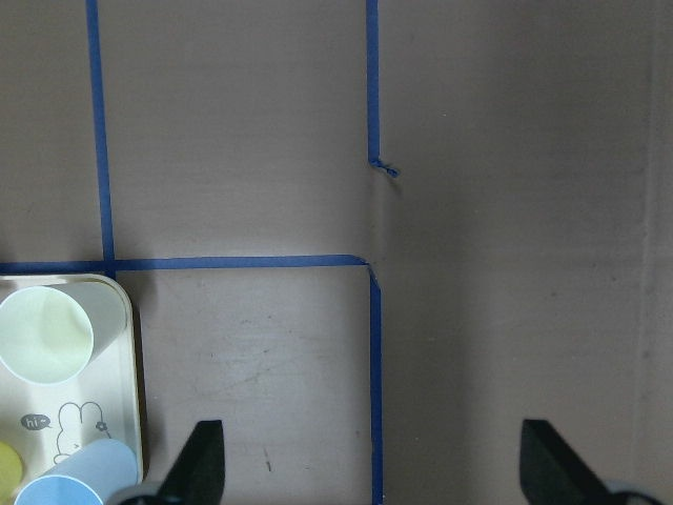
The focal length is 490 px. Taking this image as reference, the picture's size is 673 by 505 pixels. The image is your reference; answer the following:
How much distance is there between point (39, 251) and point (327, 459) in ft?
1.073

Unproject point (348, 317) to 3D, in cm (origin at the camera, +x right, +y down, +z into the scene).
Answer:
(0.9, 5.7, 44.3)

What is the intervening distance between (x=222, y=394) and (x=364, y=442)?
0.140 metres

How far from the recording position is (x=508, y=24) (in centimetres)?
41.2

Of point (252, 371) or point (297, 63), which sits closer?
point (297, 63)

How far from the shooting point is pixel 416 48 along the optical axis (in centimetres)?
41.6

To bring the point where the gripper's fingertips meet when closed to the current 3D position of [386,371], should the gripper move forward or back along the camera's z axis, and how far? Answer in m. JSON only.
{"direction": "forward", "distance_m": 0.287}

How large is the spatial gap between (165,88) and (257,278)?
7.22 inches

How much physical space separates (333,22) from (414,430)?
37.1 cm

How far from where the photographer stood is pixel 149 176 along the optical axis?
43.3cm

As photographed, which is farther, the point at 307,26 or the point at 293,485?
the point at 293,485

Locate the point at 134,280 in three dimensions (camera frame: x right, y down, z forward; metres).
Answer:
(-0.187, 0.024, 0.445)

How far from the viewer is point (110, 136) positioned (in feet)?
1.410

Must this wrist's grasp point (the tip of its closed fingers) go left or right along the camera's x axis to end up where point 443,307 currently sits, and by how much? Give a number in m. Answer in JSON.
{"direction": "right", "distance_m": 0.081}

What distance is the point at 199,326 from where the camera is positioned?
0.448 meters

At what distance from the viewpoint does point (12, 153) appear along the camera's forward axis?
0.434m

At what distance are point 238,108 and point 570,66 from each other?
287mm

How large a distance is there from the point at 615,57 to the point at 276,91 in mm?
291

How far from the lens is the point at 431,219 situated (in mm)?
431

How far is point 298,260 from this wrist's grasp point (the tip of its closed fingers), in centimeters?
28.6

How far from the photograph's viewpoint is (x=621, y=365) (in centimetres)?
44.2

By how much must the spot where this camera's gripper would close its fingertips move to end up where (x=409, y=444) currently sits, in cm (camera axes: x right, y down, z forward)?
(5.3, 12.0, 29.4)

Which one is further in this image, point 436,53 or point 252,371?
point 252,371

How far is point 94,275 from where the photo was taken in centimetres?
43.9

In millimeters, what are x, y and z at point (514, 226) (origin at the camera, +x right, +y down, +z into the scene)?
(155, -25, 430)
